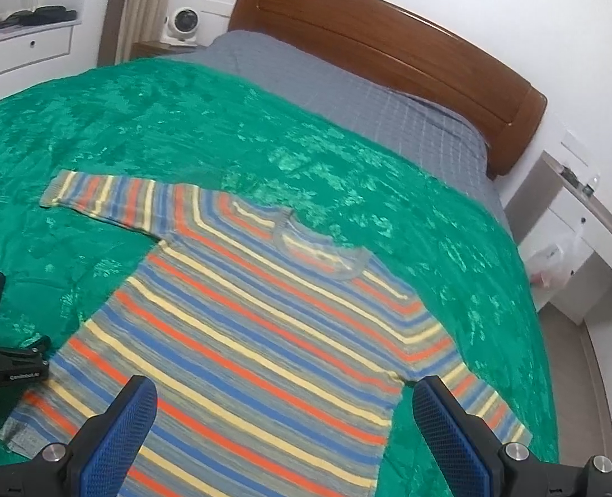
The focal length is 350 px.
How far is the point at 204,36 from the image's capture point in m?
1.878

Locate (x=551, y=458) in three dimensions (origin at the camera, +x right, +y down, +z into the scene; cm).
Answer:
(42.4, 33.3, 38.7)

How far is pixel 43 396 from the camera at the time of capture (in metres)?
0.241

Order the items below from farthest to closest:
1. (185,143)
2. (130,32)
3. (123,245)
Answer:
(130,32)
(185,143)
(123,245)

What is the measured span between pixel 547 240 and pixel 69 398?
188.1cm

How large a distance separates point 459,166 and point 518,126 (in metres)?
0.635

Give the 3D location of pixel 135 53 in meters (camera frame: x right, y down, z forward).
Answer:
(-1.057, -1.294, 1.764)

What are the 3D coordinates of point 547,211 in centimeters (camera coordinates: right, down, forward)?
(119.2, -21.4, 139.1)

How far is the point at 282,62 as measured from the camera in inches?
57.72

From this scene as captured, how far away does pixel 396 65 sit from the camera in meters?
1.582

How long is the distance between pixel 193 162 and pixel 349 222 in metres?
0.326

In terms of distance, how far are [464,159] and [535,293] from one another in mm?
852

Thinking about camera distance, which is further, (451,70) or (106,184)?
(451,70)

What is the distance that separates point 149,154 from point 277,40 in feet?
4.484

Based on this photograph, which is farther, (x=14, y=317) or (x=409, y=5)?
(x=409, y=5)

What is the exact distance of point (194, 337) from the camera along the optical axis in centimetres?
36.0

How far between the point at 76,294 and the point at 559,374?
218.5 centimetres

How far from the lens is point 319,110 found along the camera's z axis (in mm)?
1245

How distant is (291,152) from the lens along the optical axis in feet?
2.697

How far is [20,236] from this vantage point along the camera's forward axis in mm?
358

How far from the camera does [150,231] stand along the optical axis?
457 millimetres

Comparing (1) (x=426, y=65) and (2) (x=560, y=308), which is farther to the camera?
(2) (x=560, y=308)

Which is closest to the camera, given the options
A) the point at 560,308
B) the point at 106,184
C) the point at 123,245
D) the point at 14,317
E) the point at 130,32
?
the point at 14,317
